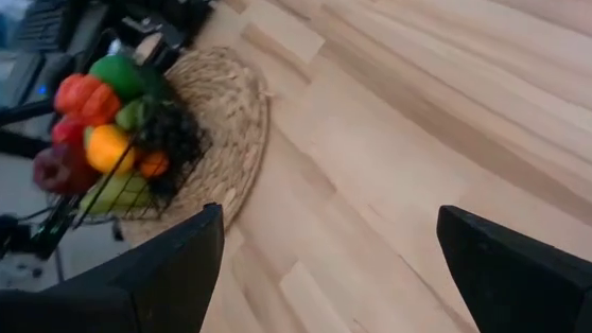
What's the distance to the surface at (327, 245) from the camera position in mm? I'd estimate 390 mm.
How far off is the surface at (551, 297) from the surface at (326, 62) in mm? It comes to 427 mm.
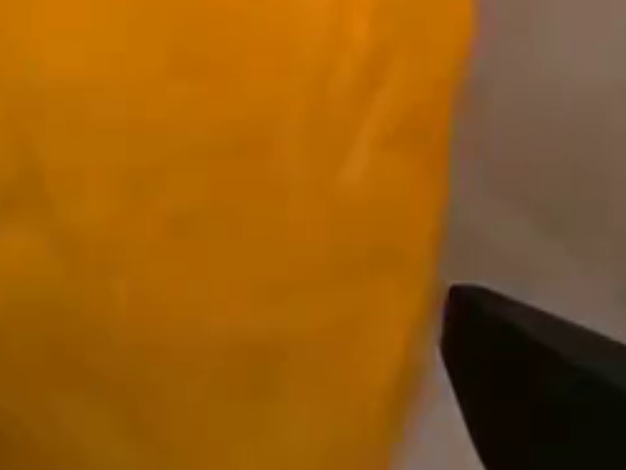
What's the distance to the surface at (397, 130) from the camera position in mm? I'd estimate 80 mm.
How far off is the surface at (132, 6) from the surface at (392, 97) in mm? It comes to 25 mm.
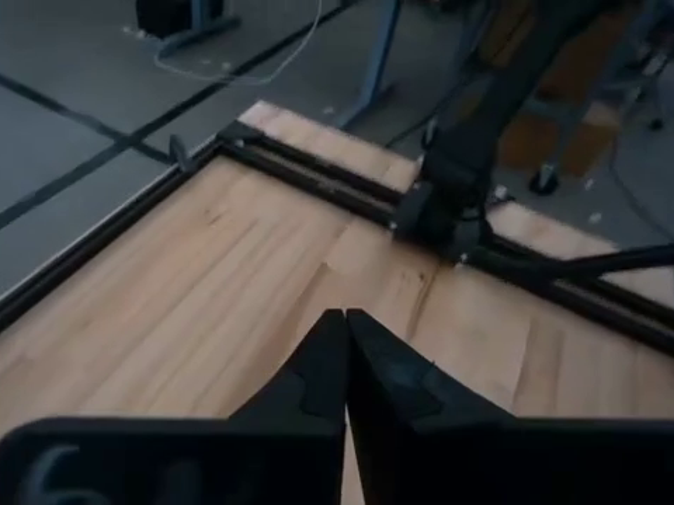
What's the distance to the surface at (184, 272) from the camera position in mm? I'd estimate 569 mm.
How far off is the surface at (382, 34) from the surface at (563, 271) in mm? It comes to 2064 mm.
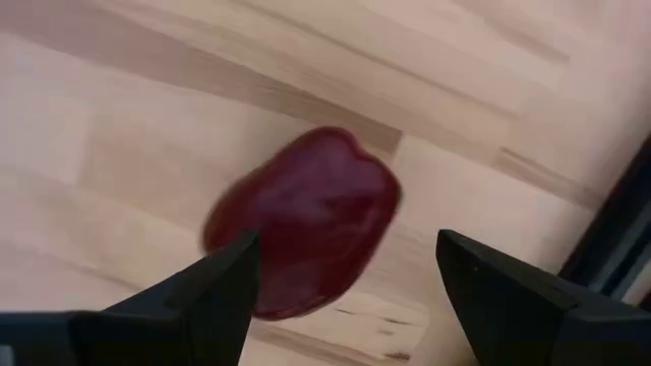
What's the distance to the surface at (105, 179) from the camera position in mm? I'd estimate 180 mm.
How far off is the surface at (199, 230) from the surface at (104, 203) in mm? It comes to 55 mm.
